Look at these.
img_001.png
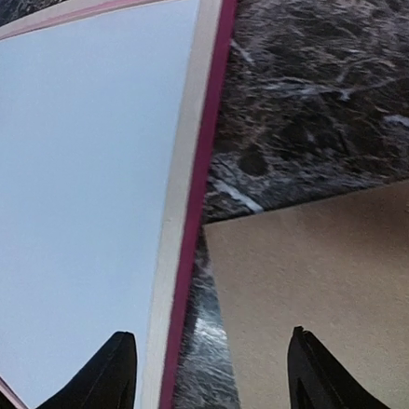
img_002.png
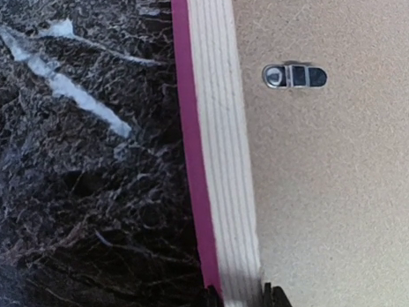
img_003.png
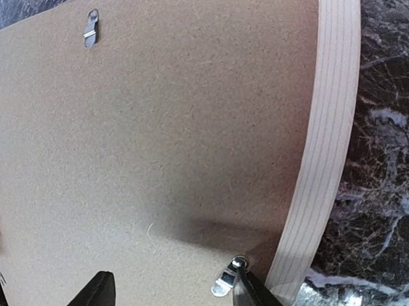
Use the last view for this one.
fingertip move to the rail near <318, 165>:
54 millimeters right / 49 millimeters up / 12 millimeters forward
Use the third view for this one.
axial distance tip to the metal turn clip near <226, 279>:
8 millimeters
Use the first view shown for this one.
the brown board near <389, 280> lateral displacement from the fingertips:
88 millimeters right
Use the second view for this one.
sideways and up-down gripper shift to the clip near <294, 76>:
20 millimeters right / 64 millimeters up
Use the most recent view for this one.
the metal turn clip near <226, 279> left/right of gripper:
right
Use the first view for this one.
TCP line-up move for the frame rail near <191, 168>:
11 millimeters left / 24 millimeters up
